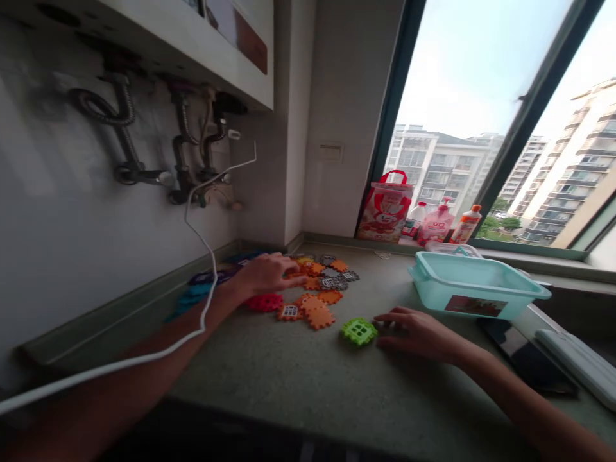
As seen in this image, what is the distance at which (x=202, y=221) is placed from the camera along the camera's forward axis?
0.551 m

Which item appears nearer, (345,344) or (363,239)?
(345,344)

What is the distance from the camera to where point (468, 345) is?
0.889ft

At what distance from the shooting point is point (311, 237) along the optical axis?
2.704 ft

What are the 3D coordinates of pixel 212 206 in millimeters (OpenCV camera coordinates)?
(-249, -86, 560)

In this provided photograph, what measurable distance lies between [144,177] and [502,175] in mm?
1014

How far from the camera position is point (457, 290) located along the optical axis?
1.308 ft

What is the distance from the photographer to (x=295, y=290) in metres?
0.502

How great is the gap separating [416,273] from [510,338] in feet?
0.737

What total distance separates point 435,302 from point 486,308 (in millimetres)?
107

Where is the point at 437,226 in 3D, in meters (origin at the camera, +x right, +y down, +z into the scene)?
(0.493, -0.022, 0.694)

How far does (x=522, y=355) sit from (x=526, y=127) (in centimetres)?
82.3

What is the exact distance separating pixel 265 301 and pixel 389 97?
2.854 ft

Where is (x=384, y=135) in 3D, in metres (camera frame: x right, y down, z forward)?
(0.273, -0.448, 0.668)

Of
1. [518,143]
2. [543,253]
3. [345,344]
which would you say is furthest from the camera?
[543,253]

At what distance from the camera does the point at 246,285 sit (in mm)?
379

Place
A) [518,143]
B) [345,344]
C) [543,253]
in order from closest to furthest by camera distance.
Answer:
[345,344] → [518,143] → [543,253]

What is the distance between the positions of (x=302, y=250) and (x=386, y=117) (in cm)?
67.6

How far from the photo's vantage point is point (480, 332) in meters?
0.370

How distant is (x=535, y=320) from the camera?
1.236ft

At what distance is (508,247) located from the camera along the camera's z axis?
0.720 metres

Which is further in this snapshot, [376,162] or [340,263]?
[376,162]
